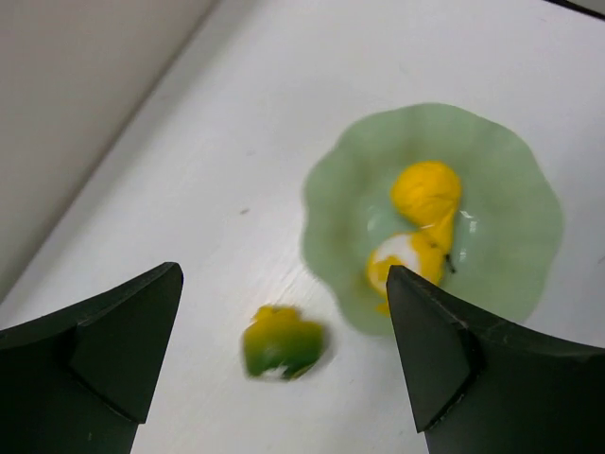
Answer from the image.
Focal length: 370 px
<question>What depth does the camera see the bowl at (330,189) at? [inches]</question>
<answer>Maybe 14.7 in.</answer>
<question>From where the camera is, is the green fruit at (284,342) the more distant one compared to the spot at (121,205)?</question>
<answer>no</answer>
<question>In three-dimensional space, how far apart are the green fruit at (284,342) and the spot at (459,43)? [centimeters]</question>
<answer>They're about 37.1 cm apart.</answer>
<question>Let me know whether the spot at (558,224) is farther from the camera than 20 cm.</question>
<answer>yes</answer>
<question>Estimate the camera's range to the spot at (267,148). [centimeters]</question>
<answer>About 43.2 cm from the camera.</answer>
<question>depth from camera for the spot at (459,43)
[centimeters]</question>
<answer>It's roughly 40.7 cm from the lens.</answer>
